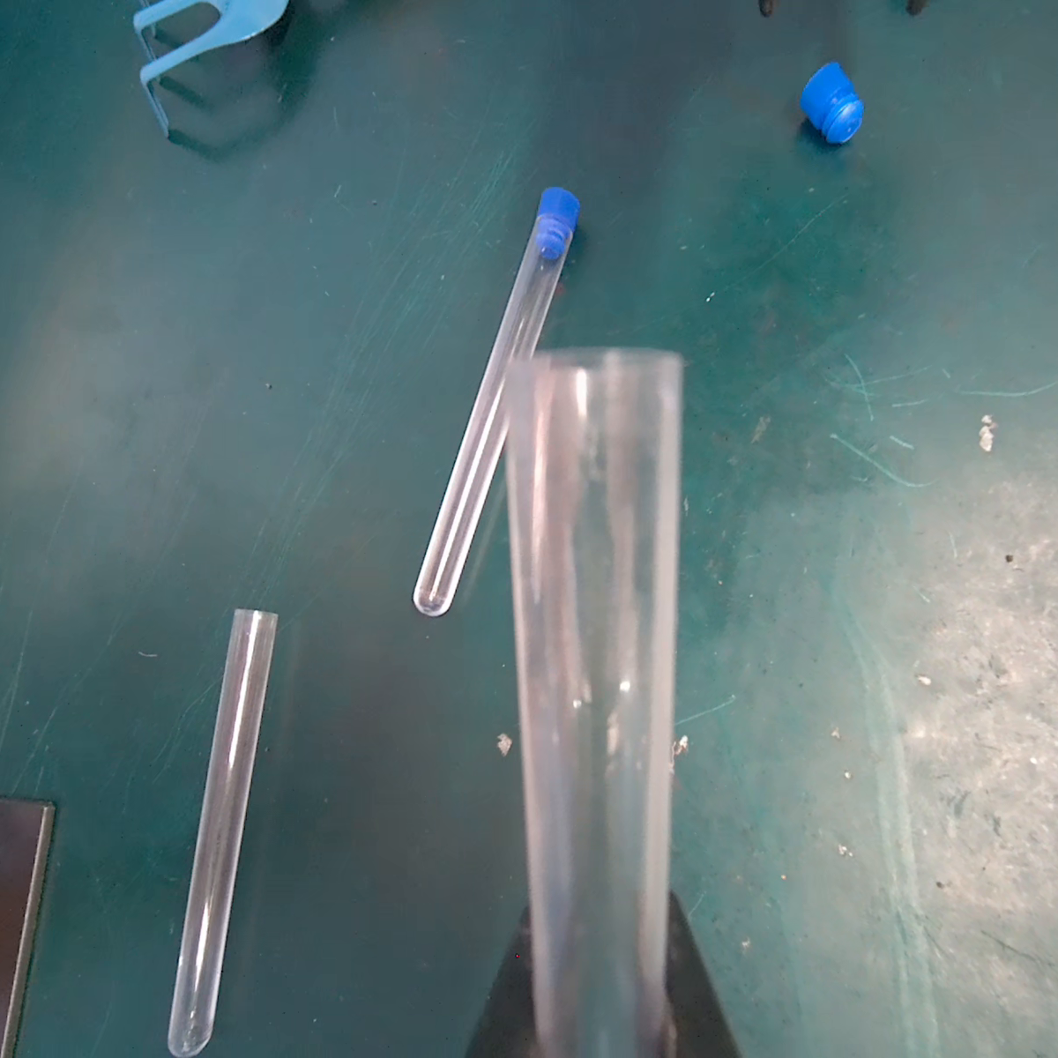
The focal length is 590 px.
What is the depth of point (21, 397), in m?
0.282
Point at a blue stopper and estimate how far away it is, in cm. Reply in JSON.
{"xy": [830, 104], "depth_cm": 21.0}
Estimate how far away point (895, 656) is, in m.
0.186
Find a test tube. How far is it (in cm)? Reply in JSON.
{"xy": [555, 222], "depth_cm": 22.4}
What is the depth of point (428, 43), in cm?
26.6
